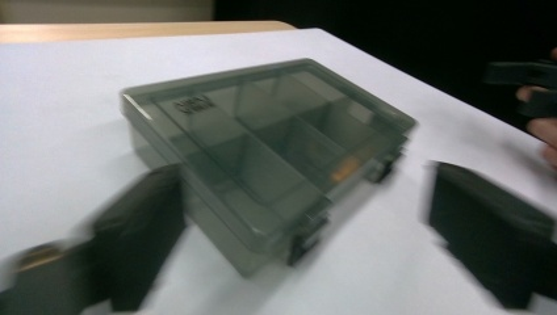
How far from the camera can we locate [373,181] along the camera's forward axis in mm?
244

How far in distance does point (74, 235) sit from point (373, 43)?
939 millimetres

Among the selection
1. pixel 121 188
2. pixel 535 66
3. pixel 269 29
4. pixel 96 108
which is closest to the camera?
pixel 121 188

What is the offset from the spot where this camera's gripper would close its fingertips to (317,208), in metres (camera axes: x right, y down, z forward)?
(0.011, 0.020, 0.041)

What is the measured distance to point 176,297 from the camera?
0.139 m

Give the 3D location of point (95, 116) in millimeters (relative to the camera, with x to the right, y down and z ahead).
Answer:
(-142, -32, 220)

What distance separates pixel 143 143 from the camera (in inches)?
7.20

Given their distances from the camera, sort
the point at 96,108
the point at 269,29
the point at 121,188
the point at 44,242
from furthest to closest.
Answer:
the point at 269,29 → the point at 96,108 → the point at 121,188 → the point at 44,242

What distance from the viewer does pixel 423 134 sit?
343 millimetres

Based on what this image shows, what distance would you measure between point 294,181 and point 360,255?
7.3 cm

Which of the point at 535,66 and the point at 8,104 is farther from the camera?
the point at 535,66

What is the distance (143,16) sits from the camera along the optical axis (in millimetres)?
1465

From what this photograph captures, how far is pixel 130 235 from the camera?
60mm

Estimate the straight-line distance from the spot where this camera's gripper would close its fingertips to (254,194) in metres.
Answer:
0.037

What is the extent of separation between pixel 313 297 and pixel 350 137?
0.116 meters

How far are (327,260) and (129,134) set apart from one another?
0.555ft

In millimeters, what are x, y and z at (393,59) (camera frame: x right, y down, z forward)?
(345, -295, 854)

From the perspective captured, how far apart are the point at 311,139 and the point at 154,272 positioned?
0.148m

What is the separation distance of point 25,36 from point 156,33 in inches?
6.05

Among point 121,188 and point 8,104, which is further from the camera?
point 8,104

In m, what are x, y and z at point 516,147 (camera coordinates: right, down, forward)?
(0.327, -0.014, 0.388)

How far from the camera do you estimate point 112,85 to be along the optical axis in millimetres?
255

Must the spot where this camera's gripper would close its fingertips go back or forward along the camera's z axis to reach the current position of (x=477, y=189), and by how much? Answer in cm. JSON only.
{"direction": "back", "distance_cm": 4.4}

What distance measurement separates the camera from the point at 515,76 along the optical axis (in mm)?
328

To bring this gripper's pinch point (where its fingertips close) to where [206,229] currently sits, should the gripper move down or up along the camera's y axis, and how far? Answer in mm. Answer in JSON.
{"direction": "down", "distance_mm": 33}

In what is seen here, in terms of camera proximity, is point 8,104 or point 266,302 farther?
point 8,104

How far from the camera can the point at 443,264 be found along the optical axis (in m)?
0.199
